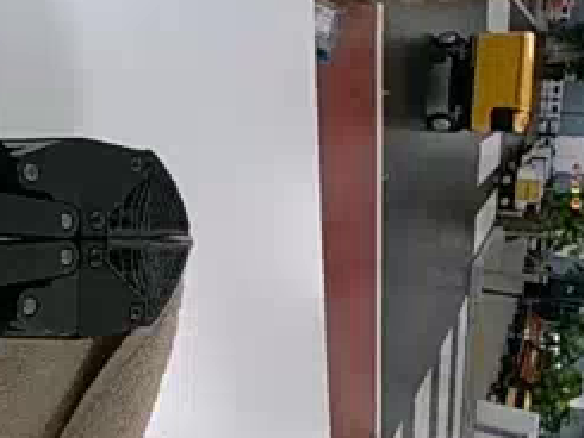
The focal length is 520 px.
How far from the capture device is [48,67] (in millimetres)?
310

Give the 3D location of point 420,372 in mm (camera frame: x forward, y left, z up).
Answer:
(4591, -1184, -1415)

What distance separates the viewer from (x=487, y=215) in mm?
7217

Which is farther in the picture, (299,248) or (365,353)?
(365,353)

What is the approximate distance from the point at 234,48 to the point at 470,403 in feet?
25.048

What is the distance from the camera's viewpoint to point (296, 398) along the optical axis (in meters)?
0.597

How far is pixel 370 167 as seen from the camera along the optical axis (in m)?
3.034

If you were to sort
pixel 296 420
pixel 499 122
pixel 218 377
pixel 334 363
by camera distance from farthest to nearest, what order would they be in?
pixel 499 122 > pixel 334 363 > pixel 296 420 > pixel 218 377

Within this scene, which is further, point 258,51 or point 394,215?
point 394,215

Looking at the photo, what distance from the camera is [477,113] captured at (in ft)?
12.282

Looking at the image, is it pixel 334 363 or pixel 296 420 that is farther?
pixel 334 363

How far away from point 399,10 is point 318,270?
119.52 inches

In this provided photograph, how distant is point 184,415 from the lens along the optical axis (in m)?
0.433

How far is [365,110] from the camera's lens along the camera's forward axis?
2.901 m

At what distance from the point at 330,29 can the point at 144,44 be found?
1.778 meters

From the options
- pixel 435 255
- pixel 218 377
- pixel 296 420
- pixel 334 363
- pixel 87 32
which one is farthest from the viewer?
pixel 435 255

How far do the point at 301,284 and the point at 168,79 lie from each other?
0.914ft

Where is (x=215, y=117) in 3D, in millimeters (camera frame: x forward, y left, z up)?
(430, 60, 81)

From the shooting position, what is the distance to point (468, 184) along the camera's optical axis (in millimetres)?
5834

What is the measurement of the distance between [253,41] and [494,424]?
25.675ft

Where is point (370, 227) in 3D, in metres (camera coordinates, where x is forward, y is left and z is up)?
(3.120, -0.485, -0.051)

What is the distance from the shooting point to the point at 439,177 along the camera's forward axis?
14.966 feet

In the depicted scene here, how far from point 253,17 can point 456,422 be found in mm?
6727
